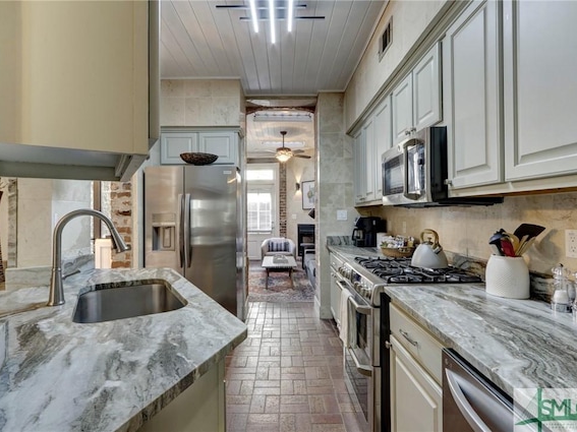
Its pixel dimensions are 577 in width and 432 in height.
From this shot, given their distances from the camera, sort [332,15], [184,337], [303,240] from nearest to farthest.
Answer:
[184,337] < [332,15] < [303,240]

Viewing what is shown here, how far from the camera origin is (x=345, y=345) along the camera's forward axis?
2.04 m

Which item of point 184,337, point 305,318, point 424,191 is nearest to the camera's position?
point 184,337

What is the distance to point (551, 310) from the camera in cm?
115

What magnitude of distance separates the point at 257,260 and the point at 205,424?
25.8 ft

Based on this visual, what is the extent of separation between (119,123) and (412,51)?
184cm

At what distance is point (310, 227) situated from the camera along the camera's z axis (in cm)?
846

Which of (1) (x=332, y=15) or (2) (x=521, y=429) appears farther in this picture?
(1) (x=332, y=15)

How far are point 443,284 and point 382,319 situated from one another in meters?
0.39

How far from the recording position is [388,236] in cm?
319

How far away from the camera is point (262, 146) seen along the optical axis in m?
7.54

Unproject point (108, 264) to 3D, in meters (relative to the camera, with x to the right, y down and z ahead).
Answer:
(-2.31, 0.63, 3.87)

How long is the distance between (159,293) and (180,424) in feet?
3.18

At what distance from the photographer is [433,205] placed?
7.22ft

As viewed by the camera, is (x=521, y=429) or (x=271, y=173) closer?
(x=521, y=429)

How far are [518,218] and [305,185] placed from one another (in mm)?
7073

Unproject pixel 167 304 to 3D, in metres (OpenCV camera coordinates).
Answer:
(-0.65, 0.48, 1.62)

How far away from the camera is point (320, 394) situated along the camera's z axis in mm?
2144

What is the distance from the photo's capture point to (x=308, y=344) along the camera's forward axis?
2968mm

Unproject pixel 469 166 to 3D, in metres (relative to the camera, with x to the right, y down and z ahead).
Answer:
(0.84, -0.23, 1.38)

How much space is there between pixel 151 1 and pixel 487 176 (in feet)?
4.37

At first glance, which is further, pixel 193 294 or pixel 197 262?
pixel 197 262

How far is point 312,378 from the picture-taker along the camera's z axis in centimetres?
235
